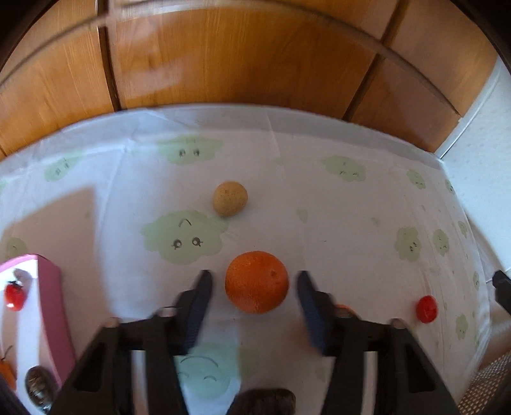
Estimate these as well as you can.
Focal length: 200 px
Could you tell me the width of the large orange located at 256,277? 3.7 centimeters
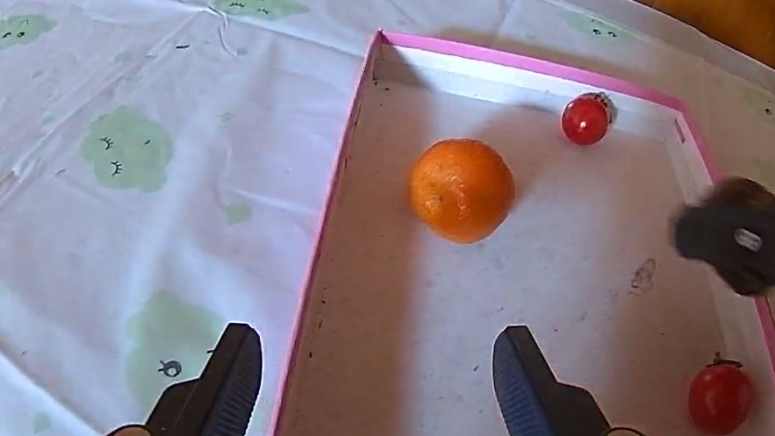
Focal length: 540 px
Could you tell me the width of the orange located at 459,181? 4.0 centimeters
